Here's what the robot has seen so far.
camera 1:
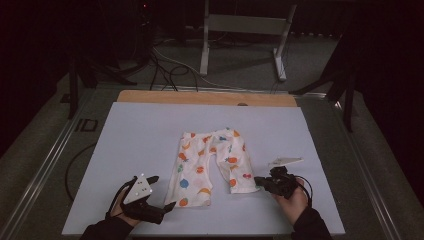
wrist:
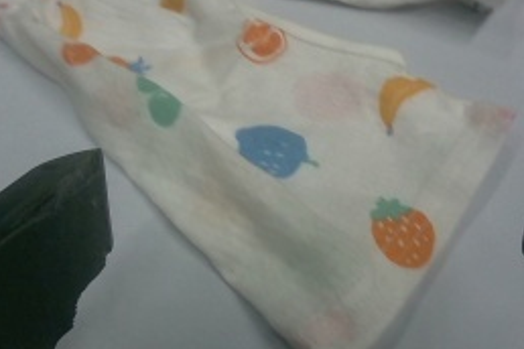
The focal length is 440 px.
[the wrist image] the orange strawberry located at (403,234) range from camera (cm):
16
